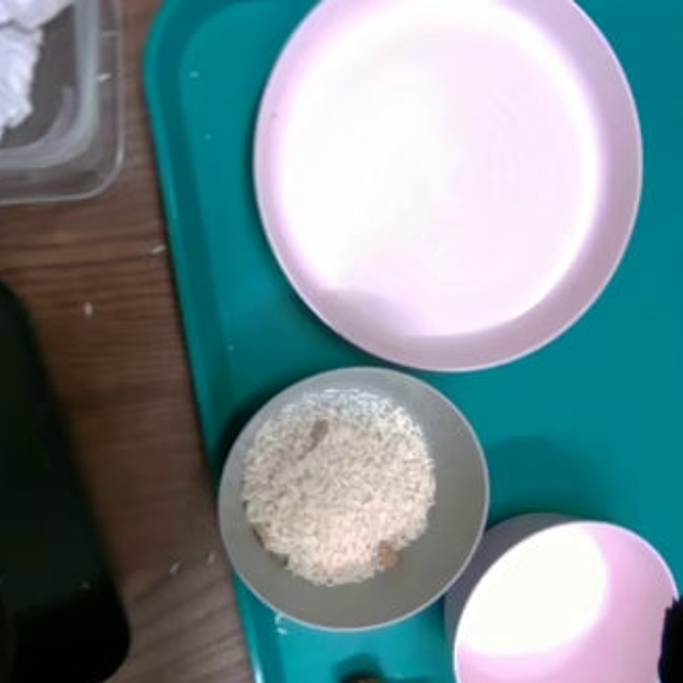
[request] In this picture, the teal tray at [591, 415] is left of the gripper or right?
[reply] Right, that's it.
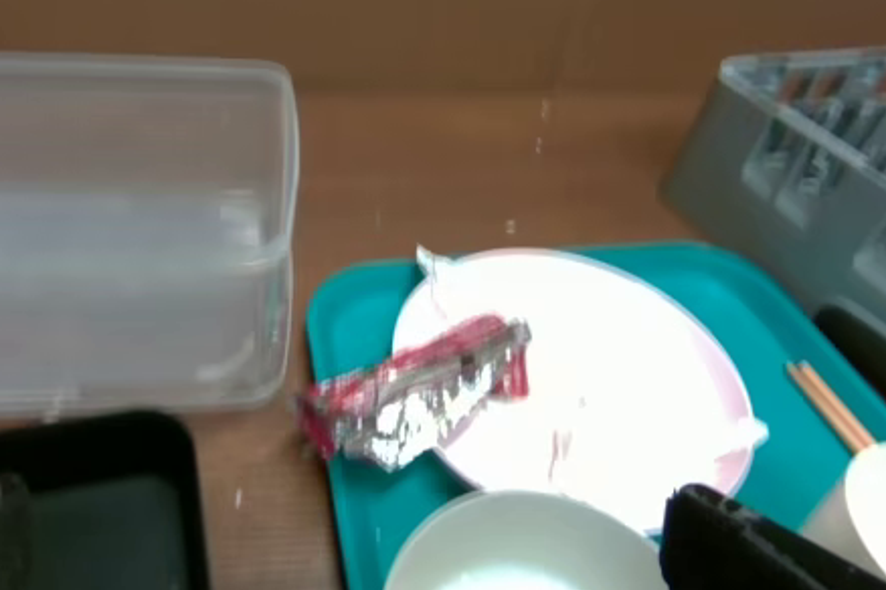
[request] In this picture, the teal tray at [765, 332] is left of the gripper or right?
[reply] Right, that's it.
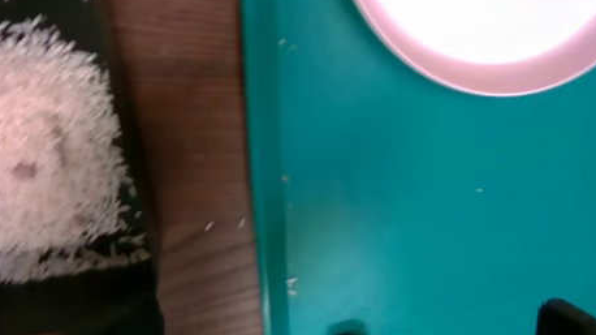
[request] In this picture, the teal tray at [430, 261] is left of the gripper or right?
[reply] Right, that's it.
